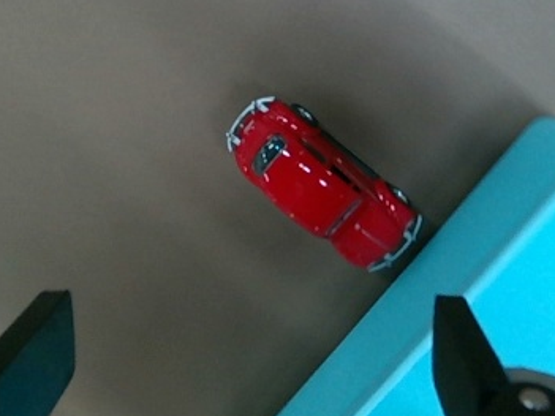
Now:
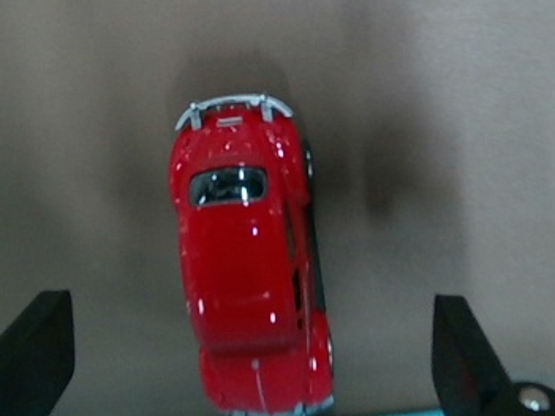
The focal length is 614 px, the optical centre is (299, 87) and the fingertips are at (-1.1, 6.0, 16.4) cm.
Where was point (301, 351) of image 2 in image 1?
[375, 202]
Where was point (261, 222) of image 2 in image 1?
[296, 158]
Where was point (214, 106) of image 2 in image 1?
[237, 126]
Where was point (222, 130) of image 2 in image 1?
[248, 133]
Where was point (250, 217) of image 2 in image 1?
[293, 161]
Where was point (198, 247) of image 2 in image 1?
[279, 193]
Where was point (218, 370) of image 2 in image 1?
[345, 245]
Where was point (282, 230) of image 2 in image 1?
[310, 155]
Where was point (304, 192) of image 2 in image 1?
[309, 128]
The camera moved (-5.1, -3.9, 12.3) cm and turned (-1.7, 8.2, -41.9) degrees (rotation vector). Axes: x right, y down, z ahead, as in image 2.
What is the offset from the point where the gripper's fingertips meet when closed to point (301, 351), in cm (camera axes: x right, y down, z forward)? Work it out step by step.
In image 1: (375, 202)
Lens distortion: small
Corrected for the turn = (375, 202) rotated by (1.7, -8.2, 41.9) degrees = (205, 176)
Shift in y = 176 - 351 = -175 px
Pixels from centre = 176 - 87 = 89 px
Depth = (focal length * move down - pixels from centre * move ahead) / shift = (614 * (-3.9) - 89 * 12.3) / (-175) = (-2394.6 - 1094.7) / (-175) = -3489.3 / (-175) = 19.9 cm
Right of the camera = (x - centre x) * depth / focal length = (301 - 299) * 19.9 / 614 = 0.1 cm
Down from the camera = (y - centre y) * depth / focal length = (351 - 87) * 19.9 / 614 = 8.6 cm
Offset = (right, down, depth) - fingertips = (0.1, 8.6, 19.9) - (-1.1, 6.0, 16.4) = (1.2, 2.6, 3.5) cm
Between the fingers? no
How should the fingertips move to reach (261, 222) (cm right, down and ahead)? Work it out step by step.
In image 1: (296, 158)
Lens distortion: small
Corrected for the turn = (296, 158) rotated by (1.7, -8.2, 41.9) degrees = (174, 91)
Shift in y = 91 - 222 = -131 px
Pixels from centre = 91 - 87 = 4 px
Depth = (focal length * move down - pixels from centre * move ahead) / shift = (614 * (-3.9) - 4 * 12.3) / (-131) = (-2394.6 - 49.2) / (-131) = -2443.8 / (-131) = 18.7 cm
Right of the camera = (x - centre x) * depth / focal length = (261 - 299) * 18.7 / 614 = -1.2 cm
Down from the camera = (y - centre y) * depth / focal length = (222 - 87) * 18.7 / 614 = 4.1 cm
Offset = (right, down, depth) - fingertips = (-1.2, 4.1, 18.7) - (-1.1, 6.0, 16.4) = (-0.1, -1.9, 2.3) cm
Between the fingers? no
